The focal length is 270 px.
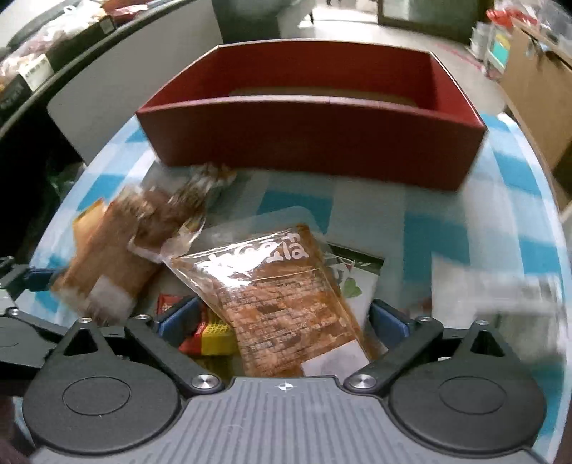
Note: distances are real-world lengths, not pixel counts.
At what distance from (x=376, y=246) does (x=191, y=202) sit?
133 mm

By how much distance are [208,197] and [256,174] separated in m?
0.053

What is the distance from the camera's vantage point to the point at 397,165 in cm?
18.1

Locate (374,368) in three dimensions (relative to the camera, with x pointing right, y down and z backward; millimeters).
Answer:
(23, 33, -62)

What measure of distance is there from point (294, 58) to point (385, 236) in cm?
25.0

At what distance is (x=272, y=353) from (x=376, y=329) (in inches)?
1.97

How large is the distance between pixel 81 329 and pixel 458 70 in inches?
53.25

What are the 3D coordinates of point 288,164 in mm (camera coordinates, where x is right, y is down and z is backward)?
(2, -62, -210)

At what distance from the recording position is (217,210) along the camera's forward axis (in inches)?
8.13

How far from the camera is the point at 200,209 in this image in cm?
17.6

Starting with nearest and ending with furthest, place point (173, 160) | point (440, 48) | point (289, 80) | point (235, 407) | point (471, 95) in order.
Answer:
point (235, 407)
point (173, 160)
point (289, 80)
point (471, 95)
point (440, 48)

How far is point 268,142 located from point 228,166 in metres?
0.050

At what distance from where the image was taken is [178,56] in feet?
1.609

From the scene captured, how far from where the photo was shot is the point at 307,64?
0.276m

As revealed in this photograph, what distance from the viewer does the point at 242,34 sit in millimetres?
687

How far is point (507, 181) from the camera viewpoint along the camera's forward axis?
0.623ft

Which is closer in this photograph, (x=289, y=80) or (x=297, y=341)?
(x=297, y=341)

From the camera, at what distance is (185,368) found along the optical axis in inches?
2.41

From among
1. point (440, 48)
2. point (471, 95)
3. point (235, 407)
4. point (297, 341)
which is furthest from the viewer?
point (440, 48)

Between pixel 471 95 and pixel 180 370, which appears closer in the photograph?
pixel 180 370

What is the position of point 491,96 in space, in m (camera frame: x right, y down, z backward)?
(0.808, -0.570, -0.691)

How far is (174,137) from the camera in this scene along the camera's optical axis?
0.206 meters

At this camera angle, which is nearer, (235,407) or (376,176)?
(235,407)
